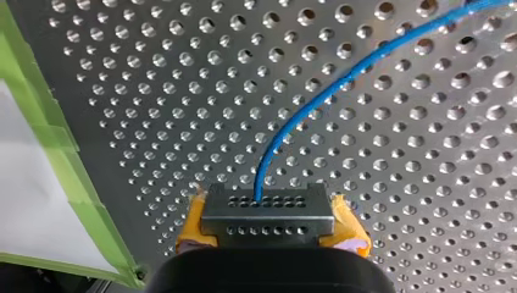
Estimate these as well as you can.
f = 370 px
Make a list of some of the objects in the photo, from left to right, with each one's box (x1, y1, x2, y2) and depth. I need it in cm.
- white paper sheet: [0, 79, 117, 272], 42.3 cm
- green tape: [0, 1, 144, 288], 28.5 cm

